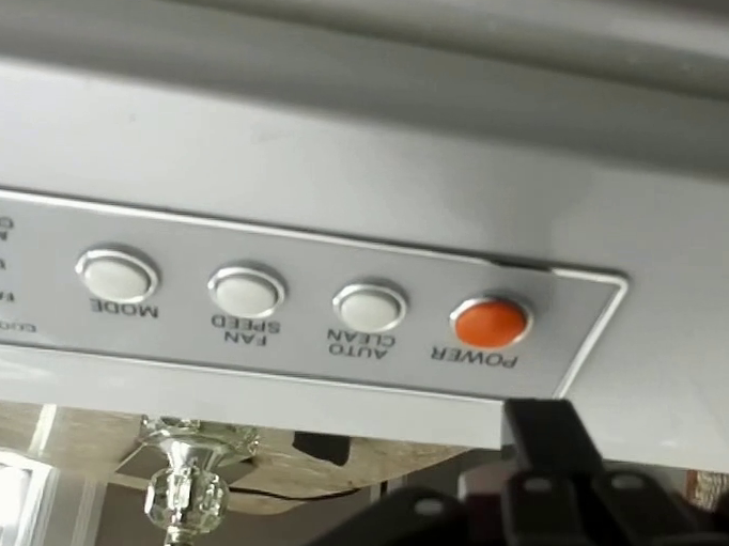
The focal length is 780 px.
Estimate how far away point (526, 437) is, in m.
0.146
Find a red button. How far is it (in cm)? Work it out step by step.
Pixel: (490, 317)
Edges: (453, 323), (528, 323)
Apparent size = 528 - 453 = 75 px
True size ≈ 1.6 cm
Depth = focal length · true size / apparent size = 780 · 1.6 / 75 = 16.6 cm
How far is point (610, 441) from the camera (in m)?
0.213
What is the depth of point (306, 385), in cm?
19.1
